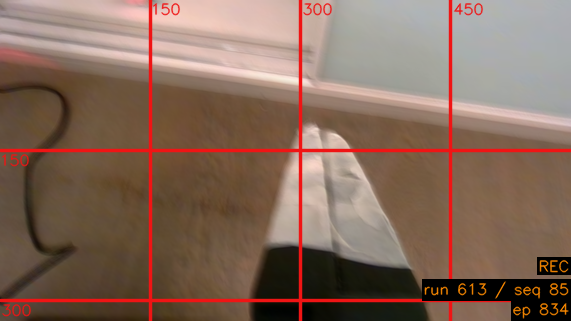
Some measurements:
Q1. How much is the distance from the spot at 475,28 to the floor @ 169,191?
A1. Between the spot at 475,28 and the floor @ 169,191, the distance is 652 mm.

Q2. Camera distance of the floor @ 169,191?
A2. The estimated depth of the floor @ 169,191 from the camera is 699 mm.

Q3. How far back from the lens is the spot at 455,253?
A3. The distance between the camera and the spot at 455,253 comes out to 670 mm.

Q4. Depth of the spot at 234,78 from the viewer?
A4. The estimated depth of the spot at 234,78 from the camera is 723 mm.

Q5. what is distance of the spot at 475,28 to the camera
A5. From the look of it, the spot at 475,28 is 497 mm from the camera.

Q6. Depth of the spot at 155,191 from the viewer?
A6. The depth at the spot at 155,191 is 698 mm.

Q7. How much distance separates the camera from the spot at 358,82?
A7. The distance between the camera and the spot at 358,82 comes out to 676 mm.

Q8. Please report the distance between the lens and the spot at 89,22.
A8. The camera is separated from the spot at 89,22 by 741 mm.

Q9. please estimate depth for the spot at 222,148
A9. The distance between the camera and the spot at 222,148 comes out to 731 mm.

